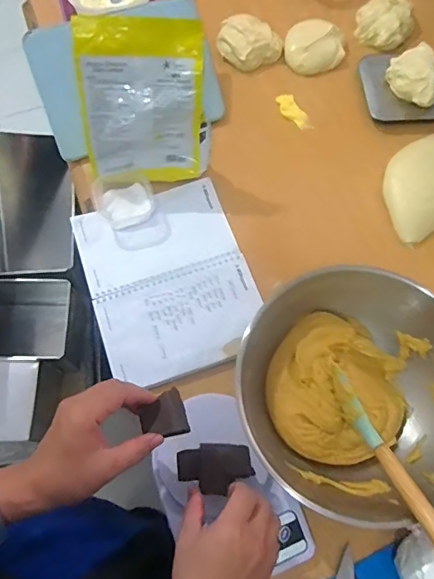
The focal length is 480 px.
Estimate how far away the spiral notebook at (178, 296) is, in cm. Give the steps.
Edge pixels: (157, 194), (208, 368)
True span ≈ 24.5 cm
Span in pixels = √((208 - 157)² + (368 - 194)²) = 181 px
Distance = focal length × true span / span in pixels = 480 × 24.5 / 181 = 65.0 cm
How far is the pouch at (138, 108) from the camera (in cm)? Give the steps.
Edge pixels: (151, 16), (151, 182)
True span ≈ 21.7 cm
Span in pixels = 182 - 16 = 166 px
Distance = focal length × true span / span in pixels = 480 × 21.7 / 166 = 62.7 cm
